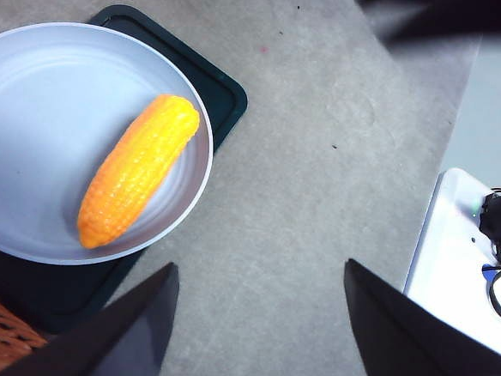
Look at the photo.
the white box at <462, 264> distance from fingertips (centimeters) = 38.0
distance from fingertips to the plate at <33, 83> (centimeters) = 29.9
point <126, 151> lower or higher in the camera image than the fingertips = higher
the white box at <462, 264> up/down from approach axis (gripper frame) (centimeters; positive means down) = 16.8
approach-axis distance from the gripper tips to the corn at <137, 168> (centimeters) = 16.8
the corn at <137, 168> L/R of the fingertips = left
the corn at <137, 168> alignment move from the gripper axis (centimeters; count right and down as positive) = [-9.4, 2.4]
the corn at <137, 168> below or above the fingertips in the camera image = above
